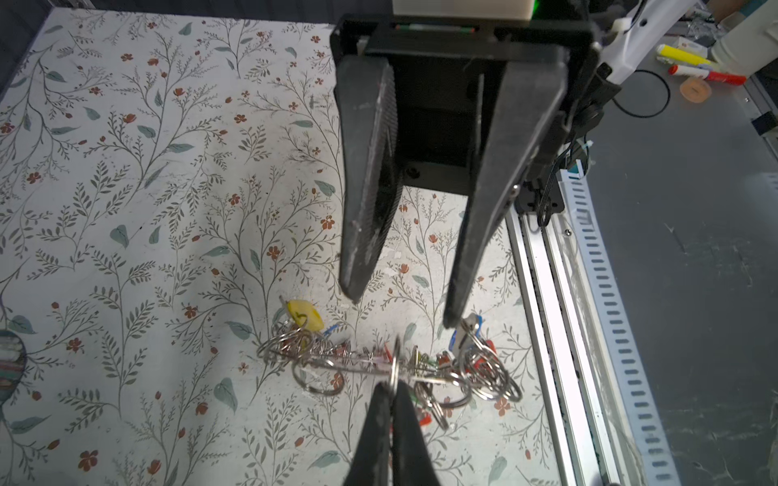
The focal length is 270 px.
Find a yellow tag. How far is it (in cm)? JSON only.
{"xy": [304, 312], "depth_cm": 32.1}
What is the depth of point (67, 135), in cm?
37.2
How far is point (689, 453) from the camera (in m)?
0.306
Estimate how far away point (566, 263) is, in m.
0.371
